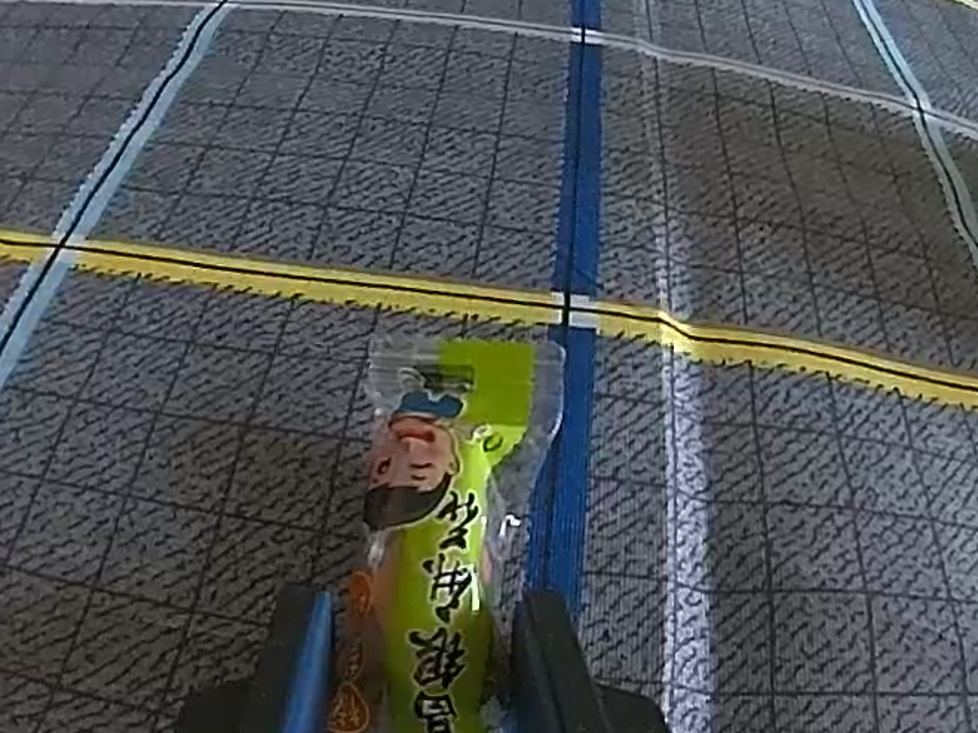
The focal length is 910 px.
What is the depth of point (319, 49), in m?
0.230
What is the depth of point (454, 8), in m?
0.248
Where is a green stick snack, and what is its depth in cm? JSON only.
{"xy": [459, 408], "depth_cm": 13.5}
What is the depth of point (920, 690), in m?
0.120
